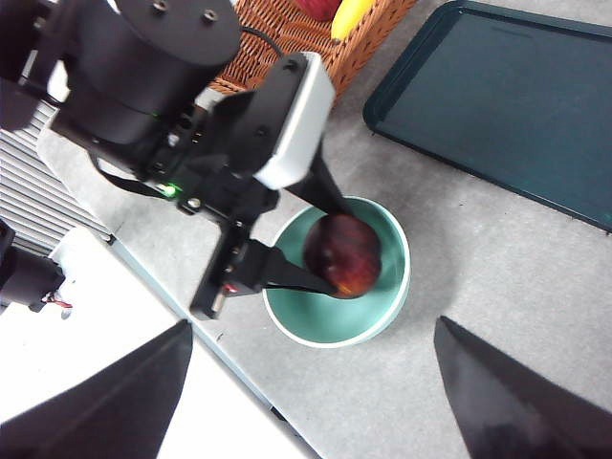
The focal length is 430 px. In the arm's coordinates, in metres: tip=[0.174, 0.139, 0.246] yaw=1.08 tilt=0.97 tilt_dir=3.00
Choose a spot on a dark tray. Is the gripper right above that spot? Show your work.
Dark tray: at (535, 106)
Spot straight below the gripper: (458, 416)
Offset right in the image: about 0.102 m
Offset up in the image: about 0.232 m
Image right, in the arm's axes = (cos(yaw), sin(yaw)) = (cos(1.08), sin(1.08)) = (0.471, 0.882)
Image up, in the arm's axes = (-sin(yaw), cos(yaw)) = (-0.882, 0.471)
Move = offset right * image right + offset up * image up = 0.102 * (0.471, 0.882) + 0.232 * (-0.882, 0.471) = (-0.157, 0.199) m
New position = tip + move = (0.174, 0.139) + (-0.157, 0.199) = (0.017, 0.338) m
Distance to move = sqrt((-0.157)^2 + 0.199^2) = 0.253 m
Lined up (within 0.02 m)? 0.253 >= 0.02, so no
